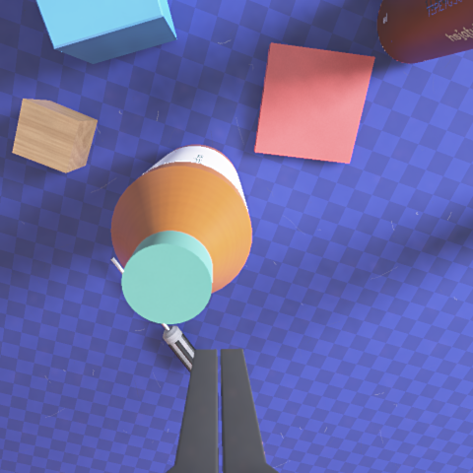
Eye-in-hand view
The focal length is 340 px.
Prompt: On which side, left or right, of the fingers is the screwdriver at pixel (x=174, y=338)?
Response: Left

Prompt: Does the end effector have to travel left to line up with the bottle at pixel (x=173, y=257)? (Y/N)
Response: Y

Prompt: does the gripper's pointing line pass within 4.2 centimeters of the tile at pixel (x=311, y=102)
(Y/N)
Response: N

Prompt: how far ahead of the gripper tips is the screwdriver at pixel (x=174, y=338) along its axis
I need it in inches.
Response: 6.4 inches

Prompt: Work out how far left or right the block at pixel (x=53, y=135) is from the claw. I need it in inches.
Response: Left by 4.0 inches

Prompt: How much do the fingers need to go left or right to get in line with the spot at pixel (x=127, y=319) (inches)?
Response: Left by 3.1 inches

